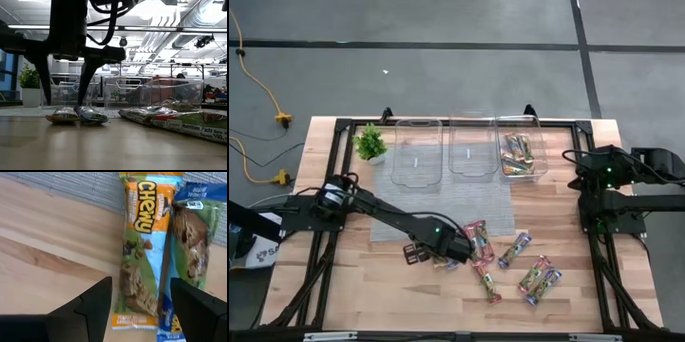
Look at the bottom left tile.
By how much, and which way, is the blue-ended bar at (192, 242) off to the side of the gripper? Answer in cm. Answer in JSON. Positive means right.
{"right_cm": 3}
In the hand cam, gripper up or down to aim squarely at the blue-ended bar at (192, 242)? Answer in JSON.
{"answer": "up"}
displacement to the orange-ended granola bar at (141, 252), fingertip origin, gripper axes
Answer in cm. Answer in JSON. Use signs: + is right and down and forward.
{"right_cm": 0, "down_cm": -2, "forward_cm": 1}
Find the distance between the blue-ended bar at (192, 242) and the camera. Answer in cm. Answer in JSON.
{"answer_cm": 11}
